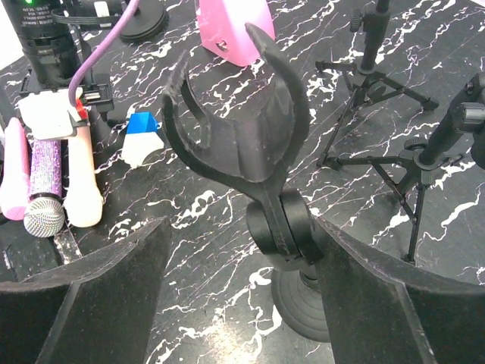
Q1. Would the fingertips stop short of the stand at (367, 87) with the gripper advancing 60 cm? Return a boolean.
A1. false

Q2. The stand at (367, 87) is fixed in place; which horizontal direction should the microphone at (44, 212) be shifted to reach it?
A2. right

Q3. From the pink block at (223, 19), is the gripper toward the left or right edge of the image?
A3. right

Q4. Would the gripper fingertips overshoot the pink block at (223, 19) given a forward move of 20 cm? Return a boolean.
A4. false

